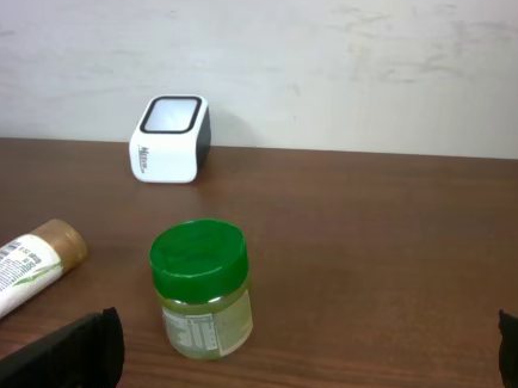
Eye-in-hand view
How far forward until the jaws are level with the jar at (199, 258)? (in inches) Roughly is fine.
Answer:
~6 in
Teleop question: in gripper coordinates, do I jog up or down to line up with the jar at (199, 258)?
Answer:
Down
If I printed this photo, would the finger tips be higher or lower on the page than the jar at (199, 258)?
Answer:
Lower
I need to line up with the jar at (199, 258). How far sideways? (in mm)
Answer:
Left by 68 mm
